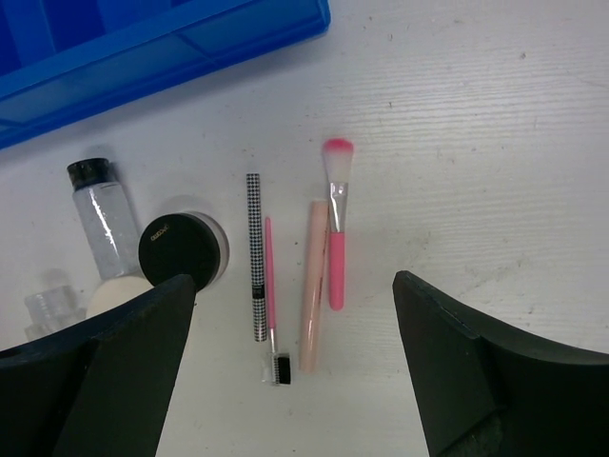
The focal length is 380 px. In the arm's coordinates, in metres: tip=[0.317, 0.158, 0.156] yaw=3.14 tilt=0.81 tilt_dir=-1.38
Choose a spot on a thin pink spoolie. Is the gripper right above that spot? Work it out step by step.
Thin pink spoolie: at (269, 295)
Spot straight below the gripper: (335, 244)
Offset right in the picture ≈ -0.051 m
Offset up in the picture ≈ -0.041 m
Picture right, in the arm's axes = (cos(yaw), sin(yaw)) = (cos(3.14), sin(3.14)) = (-1.000, 0.002)
Picture up, in the arm's axes = (-sin(yaw), cos(yaw)) = (-0.002, -1.000)
Move = offset right × picture right + offset up × picture up = -0.051 × (-1.000, 0.002) + (-0.041) × (-0.002, -1.000) = (0.051, 0.041) m
New position = tip + move = (0.317, 0.158) + (0.051, 0.041) = (0.368, 0.199) m
Length of the move = √(0.051² + 0.041²) = 0.065 m
Lined up (within 0.02 m)? 0.065 ≥ 0.02, so no
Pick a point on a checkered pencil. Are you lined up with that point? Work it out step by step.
Checkered pencil: at (254, 257)
Spot straight below the gripper: (335, 244)
Offset right in the picture ≈ -0.061 m
Offset up in the picture ≈ -0.011 m
Picture right, in the arm's axes = (cos(yaw), sin(yaw)) = (cos(3.14), sin(3.14)) = (-1.000, 0.002)
Picture up, in the arm's axes = (-sin(yaw), cos(yaw)) = (-0.002, -1.000)
Move = offset right × picture right + offset up × picture up = -0.061 × (-1.000, 0.002) + (-0.011) × (-0.002, -1.000) = (0.061, 0.011) m
New position = tip + move = (0.317, 0.158) + (0.061, 0.011) = (0.378, 0.169) m
Length of the move = √(0.061² + 0.011²) = 0.062 m
Lined up (within 0.02 m)? 0.062 ≥ 0.02, so no
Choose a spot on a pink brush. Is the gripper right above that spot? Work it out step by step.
Pink brush: at (336, 238)
Spot straight below the gripper: (335, 244)
Offset right in the picture ≈ 0.001 m
Offset up in the picture ≈ 0.004 m
Picture right, in the arm's axes = (cos(yaw), sin(yaw)) = (cos(3.14), sin(3.14)) = (-1.000, 0.002)
Picture up, in the arm's axes = (-sin(yaw), cos(yaw)) = (-0.002, -1.000)
Move = offset right × picture right + offset up × picture up = 0.001 × (-1.000, 0.002) + 0.004 × (-0.002, -1.000) = (-0.001, -0.004) m
New position = tip + move = (0.317, 0.158) + (-0.001, -0.004) = (0.316, 0.154) m
Length of the move = √((-0.001)² + (-0.004)²) = 0.004 m
Lined up (within 0.02 m)? 0.004 < 0.02, so yes
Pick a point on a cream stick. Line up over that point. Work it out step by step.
Cream stick: at (311, 286)
Spot straight below the gripper: (335, 244)
Offset right in the picture ≈ -0.018 m
Offset up in the picture ≈ -0.032 m
Picture right, in the arm's axes = (cos(yaw), sin(yaw)) = (cos(3.14), sin(3.14)) = (-1.000, 0.002)
Picture up, in the arm's axes = (-sin(yaw), cos(yaw)) = (-0.002, -1.000)
Move = offset right × picture right + offset up × picture up = -0.018 × (-1.000, 0.002) + (-0.032) × (-0.002, -1.000) = (0.018, 0.032) m
New position = tip + move = (0.317, 0.158) + (0.018, 0.032) = (0.335, 0.190) m
Length of the move = √(0.018² + 0.032²) = 0.037 m
Already lined up (within 0.02 m)? 0.037 ≥ 0.02, so no
